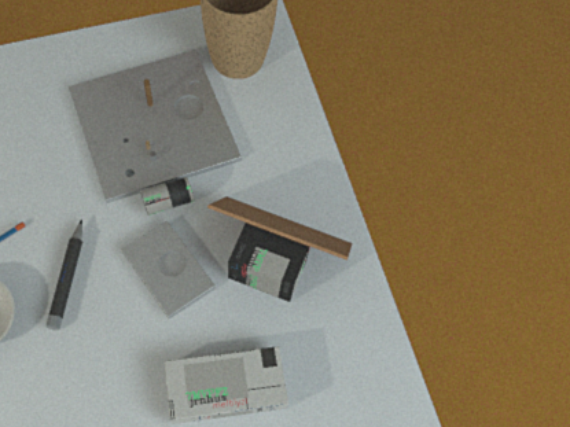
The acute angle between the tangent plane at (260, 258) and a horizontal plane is 0 deg.
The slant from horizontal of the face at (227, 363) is 0 deg.
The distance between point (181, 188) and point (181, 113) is 13.1cm.
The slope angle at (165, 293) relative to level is 0 deg.
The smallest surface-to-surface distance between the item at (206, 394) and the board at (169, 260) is 5.7cm.
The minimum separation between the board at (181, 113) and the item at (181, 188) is 0.9cm.
